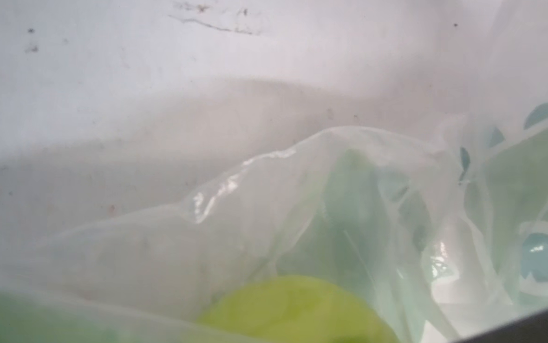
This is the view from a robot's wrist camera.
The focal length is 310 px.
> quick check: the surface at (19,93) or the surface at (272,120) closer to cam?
The surface at (19,93)
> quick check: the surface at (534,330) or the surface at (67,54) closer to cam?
The surface at (534,330)
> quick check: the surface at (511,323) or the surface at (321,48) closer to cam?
The surface at (511,323)
